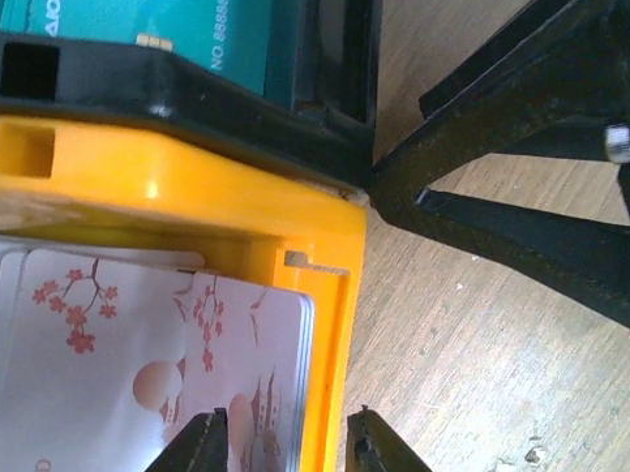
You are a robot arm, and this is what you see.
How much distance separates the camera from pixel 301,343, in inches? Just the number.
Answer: 3.2
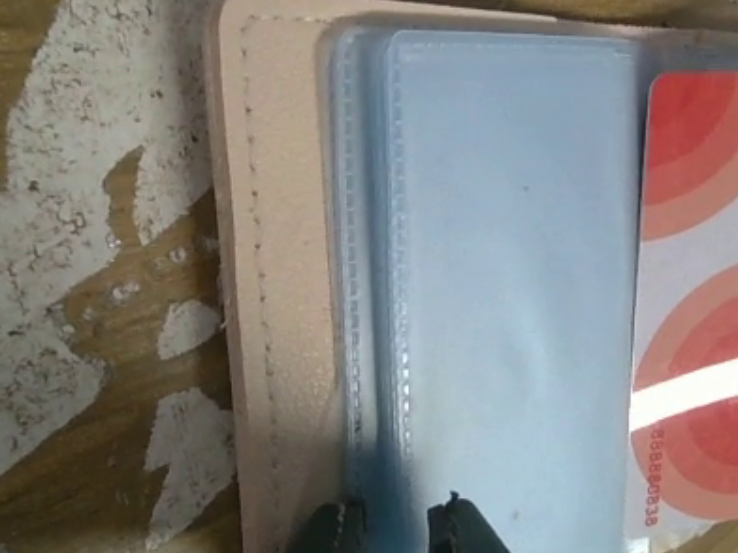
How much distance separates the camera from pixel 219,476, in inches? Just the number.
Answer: 3.5
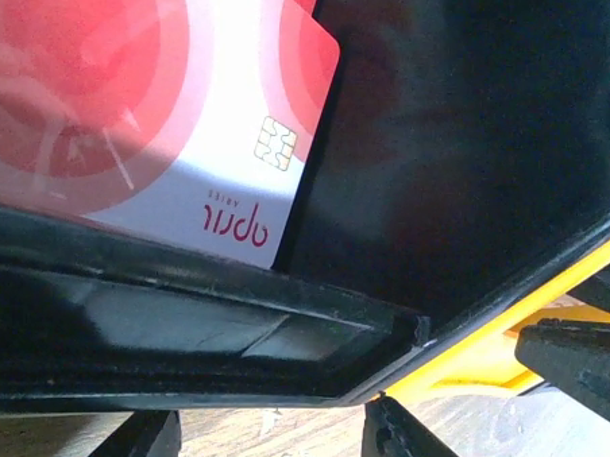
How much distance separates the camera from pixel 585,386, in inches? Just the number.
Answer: 5.4
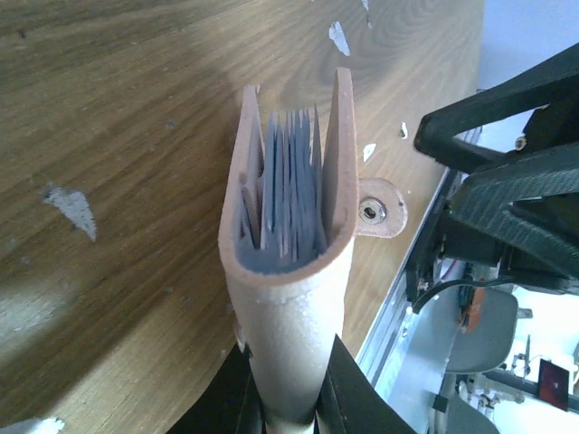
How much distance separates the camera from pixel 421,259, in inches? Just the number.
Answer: 13.6
